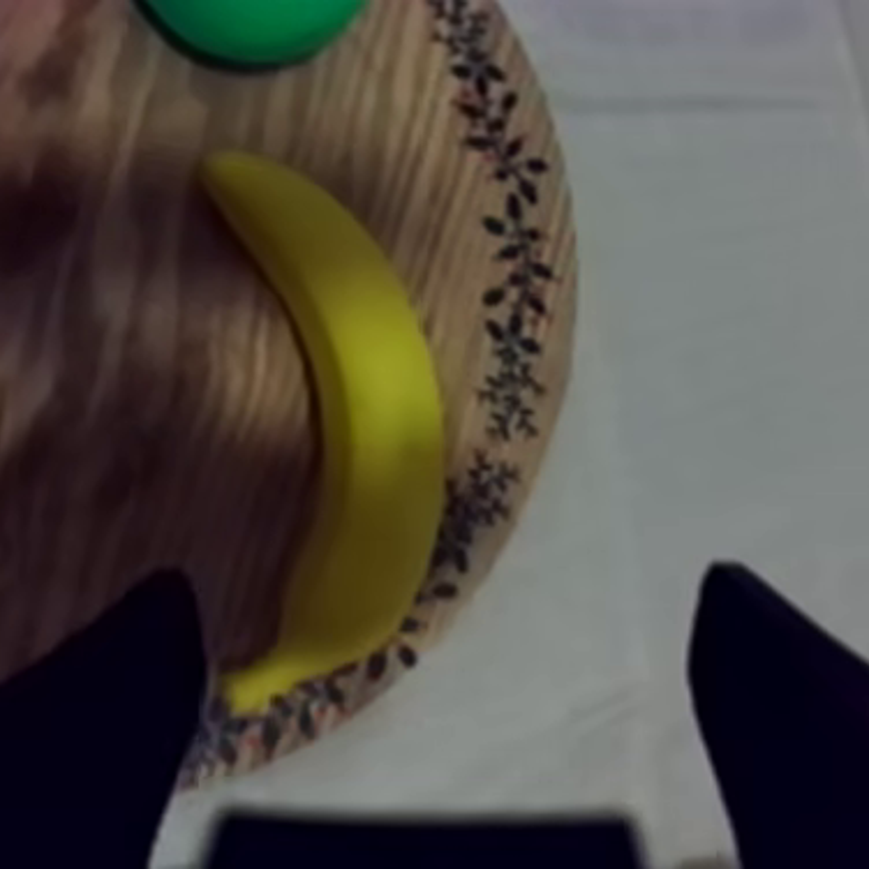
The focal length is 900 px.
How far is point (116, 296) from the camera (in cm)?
22.2
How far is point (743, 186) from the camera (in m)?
0.330
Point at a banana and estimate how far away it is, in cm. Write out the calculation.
Location: (364, 560)
Edge pixels: (317, 186), (337, 667)
Size in the image = √((337 − 317)² + (667 − 186)²) = 481 px
True size ≈ 12.3 cm
Distance = focal length × true size ÷ size in the image = 900 × 12.3 ÷ 481 = 23.0 cm
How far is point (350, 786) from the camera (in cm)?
26.0
